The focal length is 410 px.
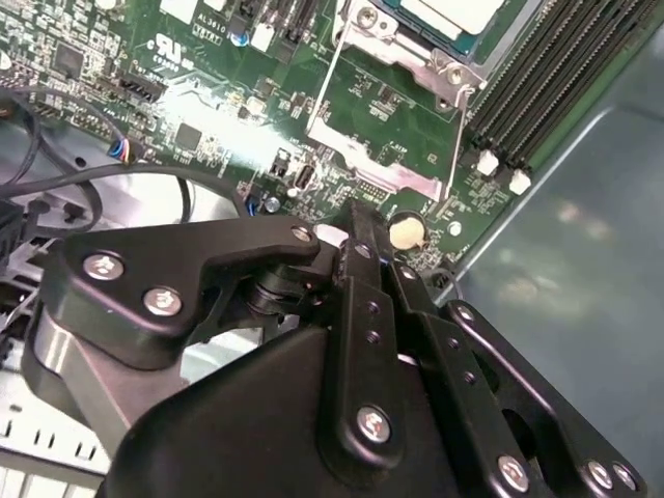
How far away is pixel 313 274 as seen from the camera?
0.363ft

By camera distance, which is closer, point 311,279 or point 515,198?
point 311,279

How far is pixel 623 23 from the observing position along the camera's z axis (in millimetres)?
178

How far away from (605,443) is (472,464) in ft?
0.149

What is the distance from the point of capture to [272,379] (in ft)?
0.231

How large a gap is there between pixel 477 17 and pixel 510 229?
10.5 centimetres

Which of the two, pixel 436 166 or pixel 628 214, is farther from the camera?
pixel 436 166

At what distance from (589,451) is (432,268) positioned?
0.165m

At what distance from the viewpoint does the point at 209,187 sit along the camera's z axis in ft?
0.687

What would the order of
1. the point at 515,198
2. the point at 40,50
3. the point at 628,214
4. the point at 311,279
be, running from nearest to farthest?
the point at 311,279, the point at 628,214, the point at 40,50, the point at 515,198

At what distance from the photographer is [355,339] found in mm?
79

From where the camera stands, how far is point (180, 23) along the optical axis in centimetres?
17.7

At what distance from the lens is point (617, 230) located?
6.29 inches

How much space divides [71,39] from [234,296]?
15.5 cm

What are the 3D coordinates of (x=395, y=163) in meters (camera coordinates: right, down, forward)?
(0.034, -0.043, 0.212)

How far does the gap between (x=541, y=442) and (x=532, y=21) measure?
0.172 meters

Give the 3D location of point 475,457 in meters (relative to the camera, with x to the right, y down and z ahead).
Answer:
(0.024, 0.034, 0.067)

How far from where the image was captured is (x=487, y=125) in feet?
0.659

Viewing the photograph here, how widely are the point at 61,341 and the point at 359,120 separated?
16.5cm

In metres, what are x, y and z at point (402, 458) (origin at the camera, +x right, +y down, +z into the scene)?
(0.011, 0.031, 0.060)

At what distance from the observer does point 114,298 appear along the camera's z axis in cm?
6.5

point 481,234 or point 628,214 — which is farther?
point 481,234

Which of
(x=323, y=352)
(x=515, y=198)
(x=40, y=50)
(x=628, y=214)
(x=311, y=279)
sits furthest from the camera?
(x=515, y=198)
